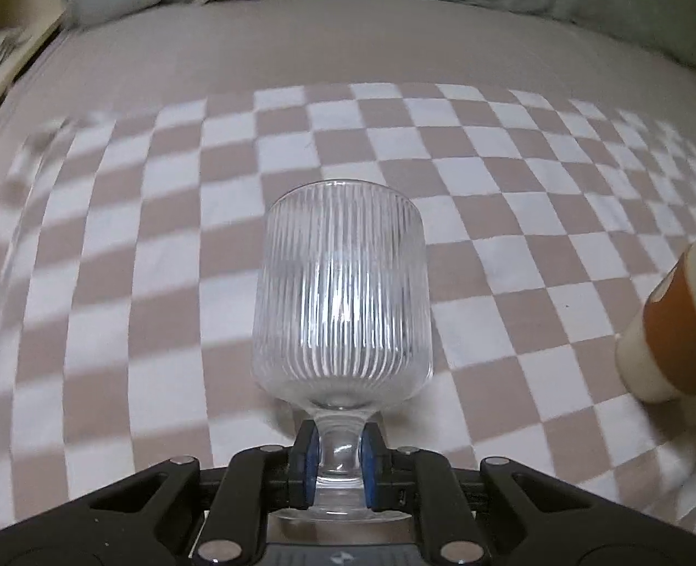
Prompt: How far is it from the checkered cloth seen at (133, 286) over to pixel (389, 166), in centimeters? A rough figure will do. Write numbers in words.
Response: Eighteen centimetres.

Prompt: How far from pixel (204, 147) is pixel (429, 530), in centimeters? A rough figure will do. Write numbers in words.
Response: Twenty-eight centimetres.

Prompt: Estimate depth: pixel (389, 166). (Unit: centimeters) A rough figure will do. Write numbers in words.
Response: Twenty-eight centimetres.

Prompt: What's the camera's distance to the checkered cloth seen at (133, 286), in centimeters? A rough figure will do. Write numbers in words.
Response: Twenty-one centimetres.

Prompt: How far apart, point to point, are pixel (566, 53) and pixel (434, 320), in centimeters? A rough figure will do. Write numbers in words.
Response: Seventy-seven centimetres.

